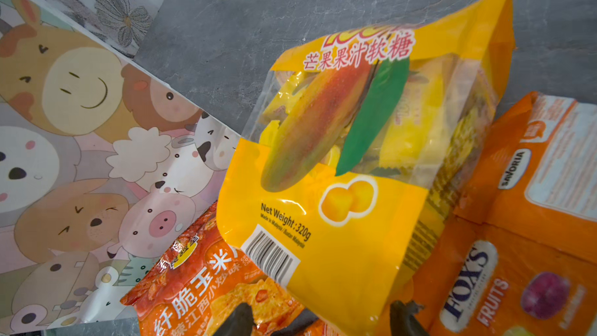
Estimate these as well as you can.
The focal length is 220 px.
1. Pulled directly away from the camera, would the yellow mango packet at column 341, row 237 lead the way ahead of the orange packet at column 203, row 278?
no
2. If the yellow mango packet at column 341, row 237 were nudged slightly to the left in the image, would the gap between it and the orange packet at column 203, row 278 in the photo shrink?
yes
